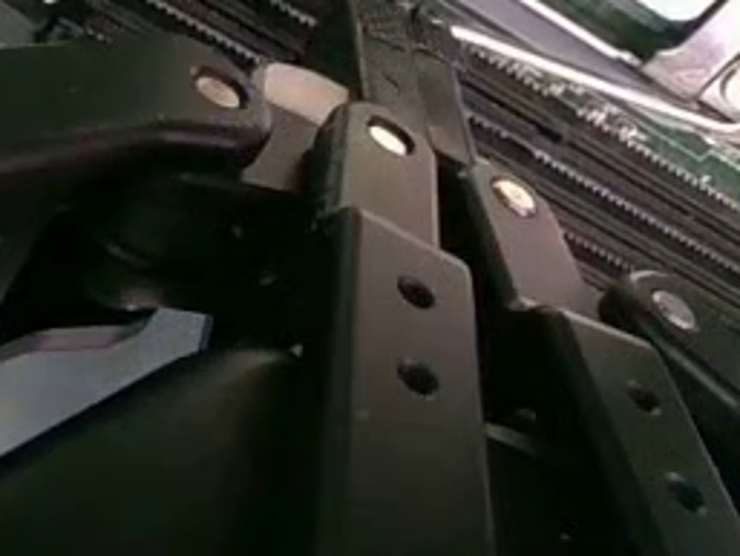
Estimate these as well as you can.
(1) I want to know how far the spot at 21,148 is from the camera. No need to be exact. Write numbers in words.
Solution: Nine centimetres.
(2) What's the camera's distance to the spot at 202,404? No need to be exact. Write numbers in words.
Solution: Eight centimetres.
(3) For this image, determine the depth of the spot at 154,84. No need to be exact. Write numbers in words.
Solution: Ten centimetres.
